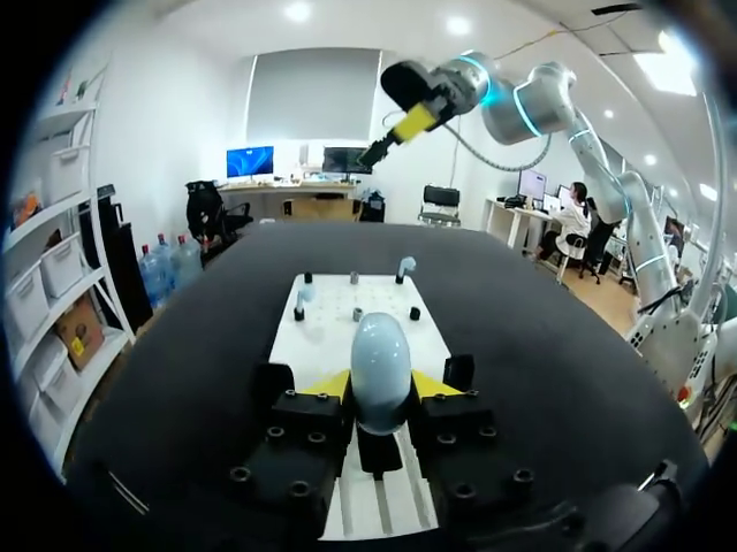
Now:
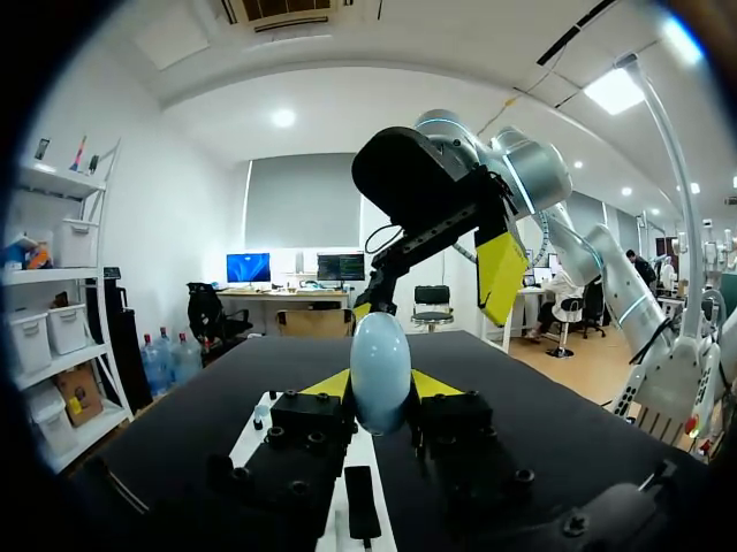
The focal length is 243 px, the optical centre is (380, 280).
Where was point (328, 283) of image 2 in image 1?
[334, 175]
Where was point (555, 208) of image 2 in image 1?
[594, 141]
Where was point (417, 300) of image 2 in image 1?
[426, 199]
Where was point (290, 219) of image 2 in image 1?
[297, 110]
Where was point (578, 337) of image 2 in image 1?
[574, 275]
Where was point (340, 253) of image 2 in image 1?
[348, 146]
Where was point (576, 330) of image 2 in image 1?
[574, 267]
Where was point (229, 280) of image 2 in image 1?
[229, 175]
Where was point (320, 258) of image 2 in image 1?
[327, 149]
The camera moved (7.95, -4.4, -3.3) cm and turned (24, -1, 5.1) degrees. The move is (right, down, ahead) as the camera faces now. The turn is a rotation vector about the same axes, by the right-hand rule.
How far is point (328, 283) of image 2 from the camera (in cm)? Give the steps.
Match in image 1: (334, 175)
Lens distortion: too large to triangulate
Estimated depth ≈ 281.3 cm
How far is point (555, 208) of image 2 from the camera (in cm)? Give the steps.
Match in image 1: (594, 141)
Lens distortion: too large to triangulate
Estimated depth ≈ 49.9 cm
